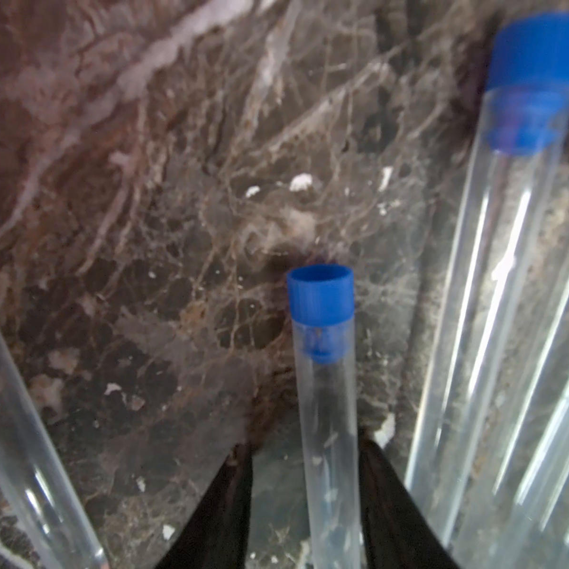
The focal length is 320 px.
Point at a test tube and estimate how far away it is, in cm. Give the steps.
Pixel: (328, 500)
Edge pixels: (300, 417), (355, 416)
Apparent size = √((355 − 300)² + (417 − 416)²) = 55 px
Actual size ≈ 1.6 cm
Distance = focal length × actual size / apparent size = 320 × 1.6 / 55 = 9.3 cm
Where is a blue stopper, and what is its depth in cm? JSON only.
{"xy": [540, 52], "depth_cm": 5.7}
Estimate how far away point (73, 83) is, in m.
0.077
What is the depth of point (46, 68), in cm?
7.6
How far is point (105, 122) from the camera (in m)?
0.078
